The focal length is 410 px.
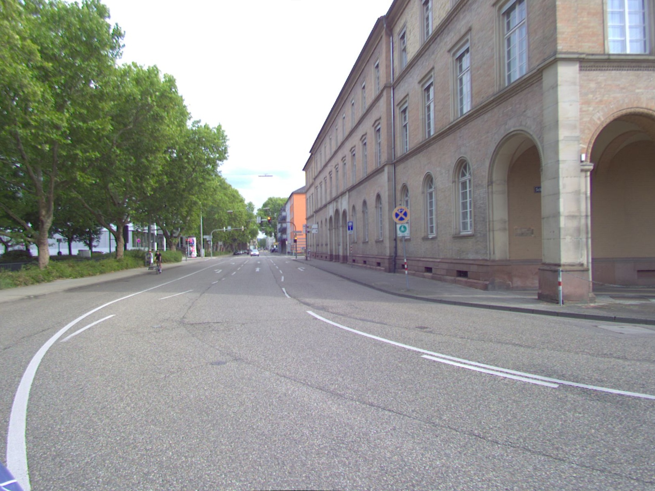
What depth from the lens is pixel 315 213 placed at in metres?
51.5

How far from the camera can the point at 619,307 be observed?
9896mm

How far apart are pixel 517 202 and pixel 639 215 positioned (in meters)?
4.07

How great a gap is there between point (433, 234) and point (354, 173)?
47.2 feet

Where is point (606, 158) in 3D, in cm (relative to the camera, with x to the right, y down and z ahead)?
(895, -271, 1382)

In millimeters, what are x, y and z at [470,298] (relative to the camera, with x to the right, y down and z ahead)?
(4077, 1455, 12001)

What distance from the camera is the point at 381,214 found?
985 inches

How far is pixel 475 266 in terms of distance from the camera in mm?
14498

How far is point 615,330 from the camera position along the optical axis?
7.78 metres

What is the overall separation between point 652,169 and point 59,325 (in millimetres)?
17859

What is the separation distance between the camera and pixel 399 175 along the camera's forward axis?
2190cm

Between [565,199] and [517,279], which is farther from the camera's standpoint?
[517,279]

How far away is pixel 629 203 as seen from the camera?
46.2ft

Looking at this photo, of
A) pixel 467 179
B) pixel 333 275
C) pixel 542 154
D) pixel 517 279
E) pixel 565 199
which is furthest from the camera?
pixel 333 275

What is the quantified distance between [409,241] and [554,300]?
10349 mm

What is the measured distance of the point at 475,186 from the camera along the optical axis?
14423mm

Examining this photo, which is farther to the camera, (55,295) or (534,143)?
(55,295)

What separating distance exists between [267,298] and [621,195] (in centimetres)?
1201

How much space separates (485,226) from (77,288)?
56.0ft

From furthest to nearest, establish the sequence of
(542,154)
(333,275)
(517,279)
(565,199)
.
(333,275) → (517,279) → (542,154) → (565,199)

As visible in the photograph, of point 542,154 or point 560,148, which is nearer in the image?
point 560,148

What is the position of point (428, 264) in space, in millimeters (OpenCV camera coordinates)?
(4419, 821, 18386)

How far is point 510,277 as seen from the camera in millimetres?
13532
